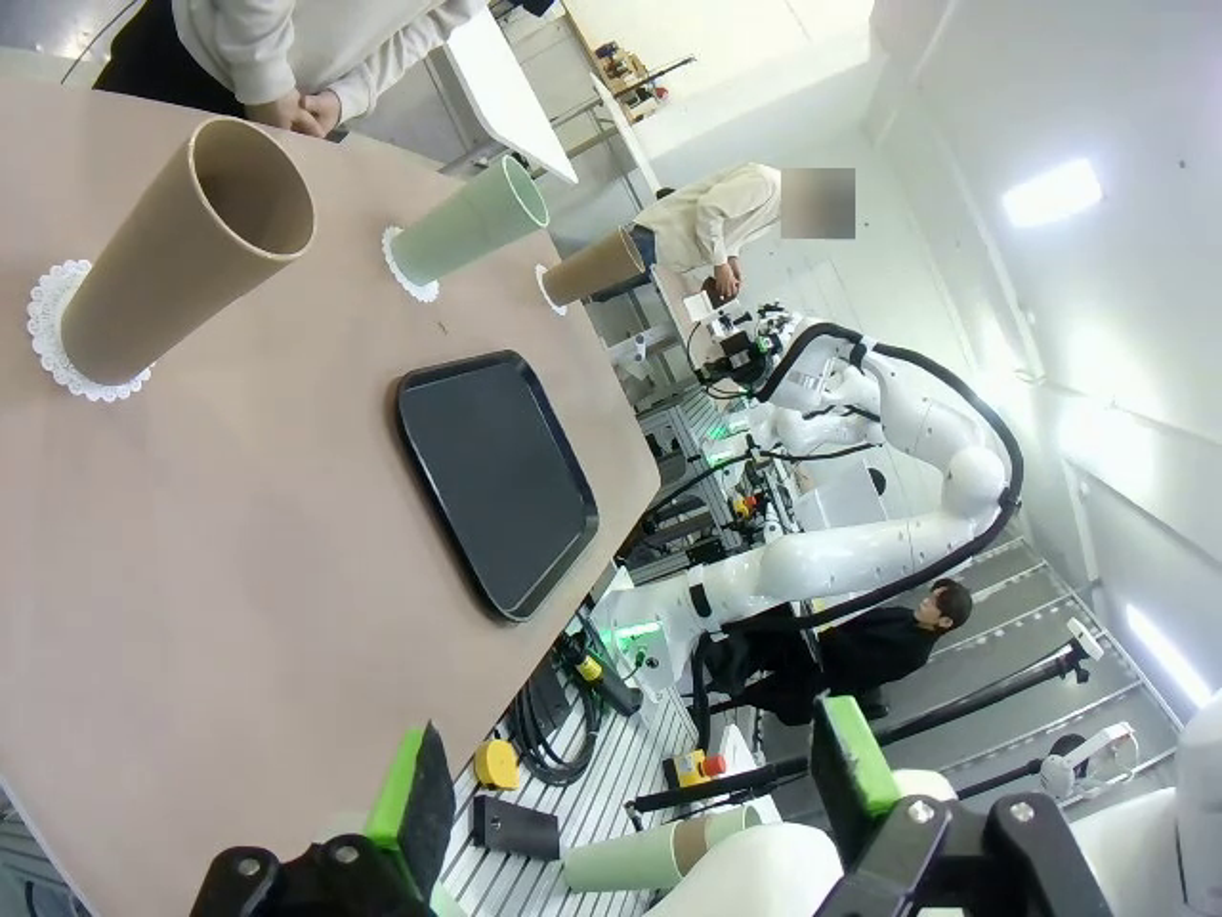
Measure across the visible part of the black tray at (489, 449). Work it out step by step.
Real size ≈ 26.1 cm
Edges: (448, 363), (553, 584)
Size in the image = √((553 − 448)² + (584 − 363)²) = 245 px
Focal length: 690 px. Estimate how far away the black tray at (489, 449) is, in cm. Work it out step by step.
Distance = focal length × real size ÷ size in the image = 690 × 26.1 ÷ 245 = 73.5 cm
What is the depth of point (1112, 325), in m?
2.714
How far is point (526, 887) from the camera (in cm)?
69.1
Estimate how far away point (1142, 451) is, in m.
2.809
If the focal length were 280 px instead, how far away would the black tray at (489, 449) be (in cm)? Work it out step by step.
Distance = focal length × real size ÷ size in the image = 280 × 26.1 ÷ 245 = 29.8 cm
